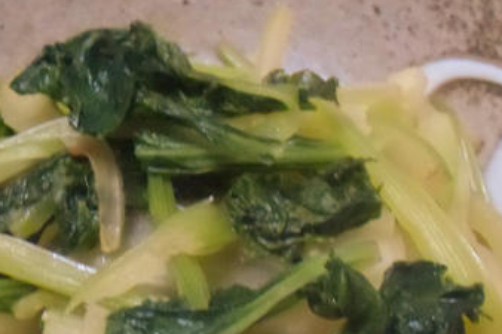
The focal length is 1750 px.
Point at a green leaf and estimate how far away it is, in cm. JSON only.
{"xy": [126, 79], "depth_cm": 23.8}
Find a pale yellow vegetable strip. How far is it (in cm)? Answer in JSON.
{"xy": [456, 260], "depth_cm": 23.3}
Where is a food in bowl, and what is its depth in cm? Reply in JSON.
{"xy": [214, 324], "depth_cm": 21.7}
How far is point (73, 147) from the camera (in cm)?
24.2
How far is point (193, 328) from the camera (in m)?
0.217
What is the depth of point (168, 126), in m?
0.237
